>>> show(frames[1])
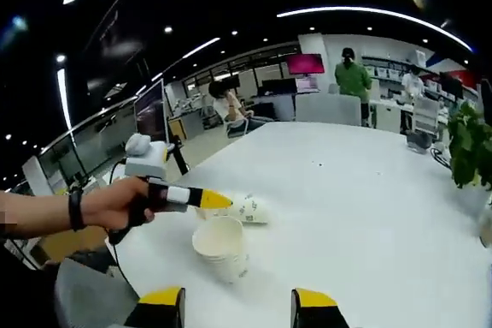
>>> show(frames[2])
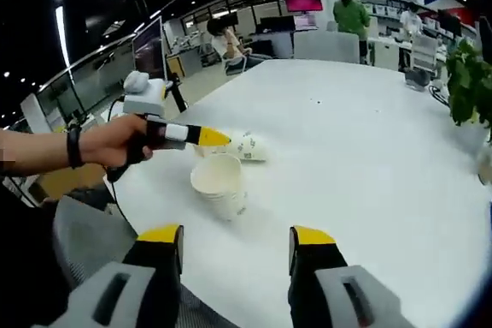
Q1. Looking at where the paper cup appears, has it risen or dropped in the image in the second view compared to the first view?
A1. risen

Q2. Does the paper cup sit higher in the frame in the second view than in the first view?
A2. yes

